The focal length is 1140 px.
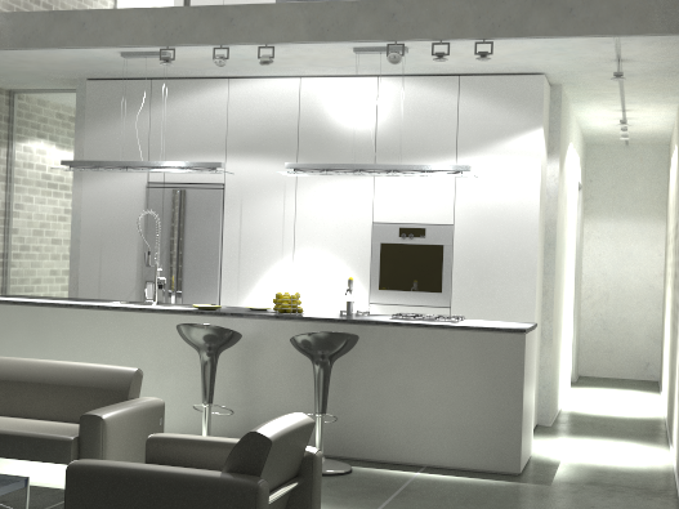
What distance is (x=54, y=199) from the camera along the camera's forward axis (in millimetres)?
11387

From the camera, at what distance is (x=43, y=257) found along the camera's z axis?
11.4 metres

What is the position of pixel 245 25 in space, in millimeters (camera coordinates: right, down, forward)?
(-714, -1738, 8626)

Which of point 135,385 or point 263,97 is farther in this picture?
point 263,97

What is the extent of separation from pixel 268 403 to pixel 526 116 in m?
3.35

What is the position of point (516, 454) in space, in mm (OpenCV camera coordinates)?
(1168, 1327, 7694)

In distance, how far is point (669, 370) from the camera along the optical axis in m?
10.9

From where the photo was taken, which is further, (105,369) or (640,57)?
(640,57)

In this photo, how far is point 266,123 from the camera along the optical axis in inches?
400

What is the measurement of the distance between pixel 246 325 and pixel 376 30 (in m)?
2.35

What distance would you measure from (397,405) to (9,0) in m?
6.32

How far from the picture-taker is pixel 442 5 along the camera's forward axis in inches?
325

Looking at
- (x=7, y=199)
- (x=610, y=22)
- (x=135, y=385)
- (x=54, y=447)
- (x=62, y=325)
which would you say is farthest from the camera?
(x=7, y=199)

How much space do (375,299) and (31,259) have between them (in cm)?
379

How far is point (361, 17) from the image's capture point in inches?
331

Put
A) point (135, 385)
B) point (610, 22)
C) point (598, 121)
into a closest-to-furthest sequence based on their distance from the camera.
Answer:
point (135, 385)
point (610, 22)
point (598, 121)

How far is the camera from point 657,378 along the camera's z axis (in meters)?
14.8

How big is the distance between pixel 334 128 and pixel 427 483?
3784mm

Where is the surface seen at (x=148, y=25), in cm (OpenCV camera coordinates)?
(-149, -179, 883)

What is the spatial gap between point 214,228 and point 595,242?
21.4 ft

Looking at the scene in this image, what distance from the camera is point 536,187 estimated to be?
31.4 feet

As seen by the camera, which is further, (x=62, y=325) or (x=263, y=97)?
(x=263, y=97)

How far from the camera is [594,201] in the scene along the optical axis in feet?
49.3
